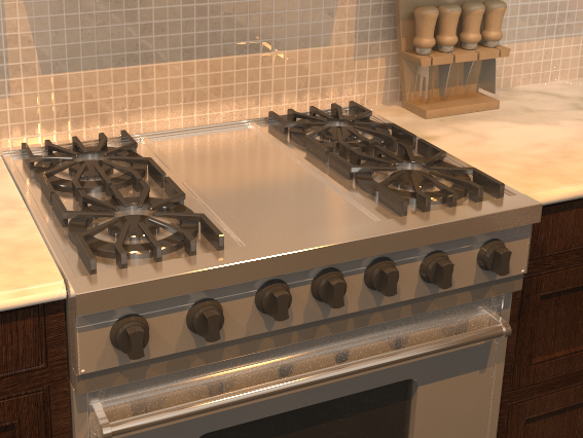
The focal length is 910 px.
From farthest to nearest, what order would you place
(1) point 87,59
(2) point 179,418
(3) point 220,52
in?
1. (3) point 220,52
2. (1) point 87,59
3. (2) point 179,418

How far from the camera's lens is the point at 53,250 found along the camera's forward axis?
1.53 meters

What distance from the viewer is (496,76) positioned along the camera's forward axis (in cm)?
249

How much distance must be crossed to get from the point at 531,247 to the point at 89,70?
3.31 ft

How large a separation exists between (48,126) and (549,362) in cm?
121

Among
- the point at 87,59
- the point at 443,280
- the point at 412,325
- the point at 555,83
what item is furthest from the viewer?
the point at 555,83

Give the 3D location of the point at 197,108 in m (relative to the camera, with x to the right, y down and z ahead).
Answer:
(-0.22, -0.26, 2.12)

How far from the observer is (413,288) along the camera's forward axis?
1.74 meters

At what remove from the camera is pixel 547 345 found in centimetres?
207

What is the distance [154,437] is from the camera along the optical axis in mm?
1645

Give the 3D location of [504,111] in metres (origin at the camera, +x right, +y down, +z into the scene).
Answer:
(0.54, -0.27, 2.32)

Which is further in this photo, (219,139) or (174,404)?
(219,139)

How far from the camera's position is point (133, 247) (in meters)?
1.54

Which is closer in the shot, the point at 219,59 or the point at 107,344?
the point at 107,344

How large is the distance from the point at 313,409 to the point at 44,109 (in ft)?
2.78

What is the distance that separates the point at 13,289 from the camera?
4.67 feet

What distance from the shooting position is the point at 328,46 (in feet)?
7.26

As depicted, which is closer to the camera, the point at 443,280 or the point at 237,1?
the point at 443,280

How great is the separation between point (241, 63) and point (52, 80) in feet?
1.47

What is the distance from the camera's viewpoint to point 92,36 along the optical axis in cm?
193

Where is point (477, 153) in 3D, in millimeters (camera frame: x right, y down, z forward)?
(411, -147, 2040)

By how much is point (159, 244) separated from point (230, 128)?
69 cm
